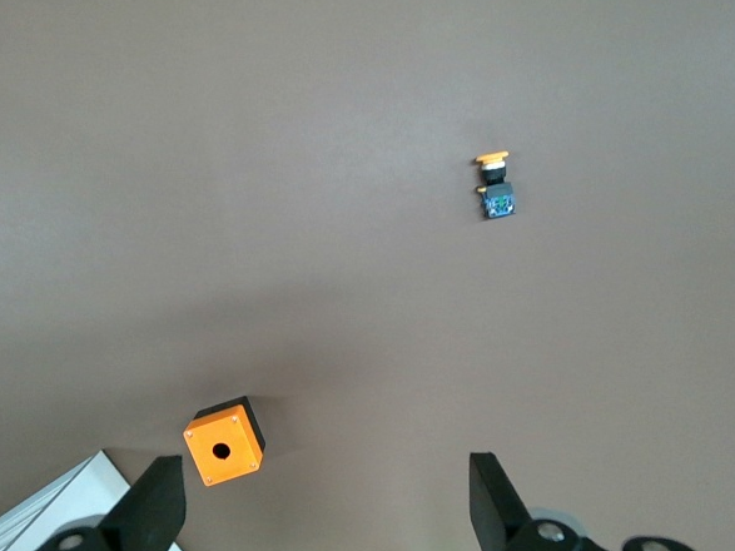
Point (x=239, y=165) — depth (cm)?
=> 59.4 cm
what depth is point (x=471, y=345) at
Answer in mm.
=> 642 mm
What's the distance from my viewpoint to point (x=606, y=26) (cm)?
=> 59.1 cm
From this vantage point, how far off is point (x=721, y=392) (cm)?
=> 67.0 cm
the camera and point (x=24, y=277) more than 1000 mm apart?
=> No
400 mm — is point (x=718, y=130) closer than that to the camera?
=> No
